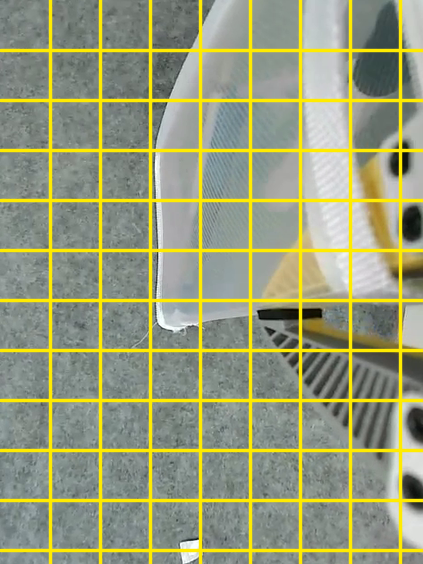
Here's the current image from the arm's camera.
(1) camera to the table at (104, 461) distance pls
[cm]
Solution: Approx. 26.8 centimeters
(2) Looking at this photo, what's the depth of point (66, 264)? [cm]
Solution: Approx. 28.3 centimeters
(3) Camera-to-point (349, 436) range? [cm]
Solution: Approx. 7.2 centimeters
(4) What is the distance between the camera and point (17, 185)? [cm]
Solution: Approx. 29.0 centimeters
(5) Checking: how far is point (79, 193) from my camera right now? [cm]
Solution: Approx. 28.8 centimeters
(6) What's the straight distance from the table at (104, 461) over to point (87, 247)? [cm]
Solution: Approx. 14.5 centimeters
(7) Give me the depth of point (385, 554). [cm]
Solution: Approx. 25.9 centimeters
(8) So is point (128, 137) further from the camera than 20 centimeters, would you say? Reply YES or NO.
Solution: YES
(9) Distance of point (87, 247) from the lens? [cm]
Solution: Approx. 28.4 centimeters
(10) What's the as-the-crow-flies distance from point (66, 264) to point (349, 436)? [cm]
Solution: Approx. 24.8 centimeters
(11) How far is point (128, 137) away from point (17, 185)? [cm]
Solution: Approx. 8.5 centimeters
